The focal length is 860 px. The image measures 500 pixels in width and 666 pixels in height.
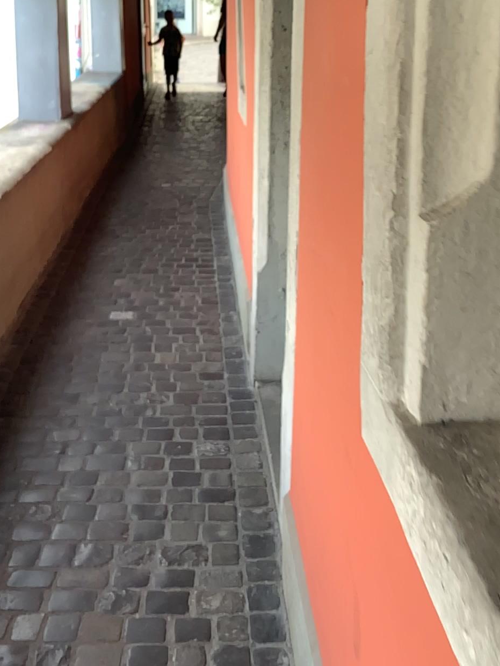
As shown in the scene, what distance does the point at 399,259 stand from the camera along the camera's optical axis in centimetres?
102

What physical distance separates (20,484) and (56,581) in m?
0.48

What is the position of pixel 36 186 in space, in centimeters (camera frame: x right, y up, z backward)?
(-107, 74, -431)

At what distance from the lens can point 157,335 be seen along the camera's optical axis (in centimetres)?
378

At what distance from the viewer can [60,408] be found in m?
3.15

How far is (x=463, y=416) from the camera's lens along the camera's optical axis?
104 centimetres

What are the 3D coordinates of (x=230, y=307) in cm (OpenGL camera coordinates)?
(-9, 12, -411)

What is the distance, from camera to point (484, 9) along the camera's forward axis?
2.87ft

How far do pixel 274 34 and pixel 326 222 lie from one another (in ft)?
5.31

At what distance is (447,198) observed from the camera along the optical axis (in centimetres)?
95

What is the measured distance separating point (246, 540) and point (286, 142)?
1.30 metres

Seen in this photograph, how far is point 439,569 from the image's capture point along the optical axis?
892 millimetres

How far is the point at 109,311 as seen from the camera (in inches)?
159

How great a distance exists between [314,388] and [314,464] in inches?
6.3

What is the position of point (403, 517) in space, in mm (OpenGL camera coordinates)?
(178, -212, -1022)

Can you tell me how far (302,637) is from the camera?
6.11ft

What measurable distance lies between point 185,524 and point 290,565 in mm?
359
